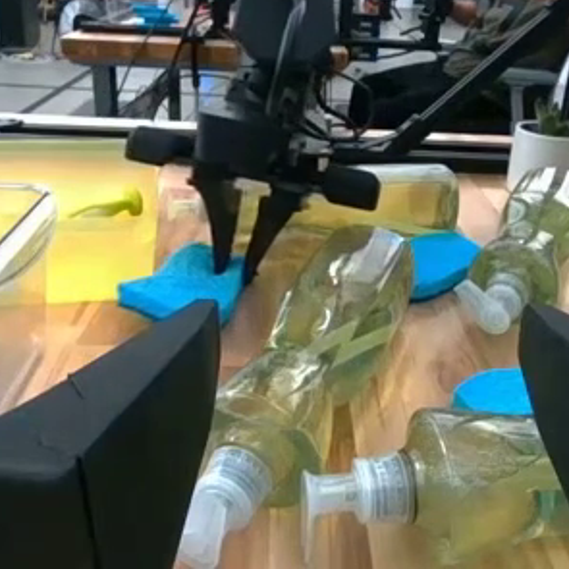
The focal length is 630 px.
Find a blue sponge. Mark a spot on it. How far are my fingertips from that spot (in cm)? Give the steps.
Where the fingertips would meet: at (383, 335), depth ≈ 11.0 cm
Blue sponge: at (157, 296), depth ≈ 43.6 cm
Ahead = object depth - fingertip depth = 43.6 - 11.0 = 32.6 cm
Right of the fingertips ≈ -12.8 cm
Down from the fingertips ≈ 3.0 cm
Total distance = √(ahead² + right² + down²) = √(32.6² + (-12.8)² + 3.0²) = 35.2 cm
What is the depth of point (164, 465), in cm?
7.8
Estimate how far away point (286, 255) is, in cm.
55.1
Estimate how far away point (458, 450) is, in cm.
27.9
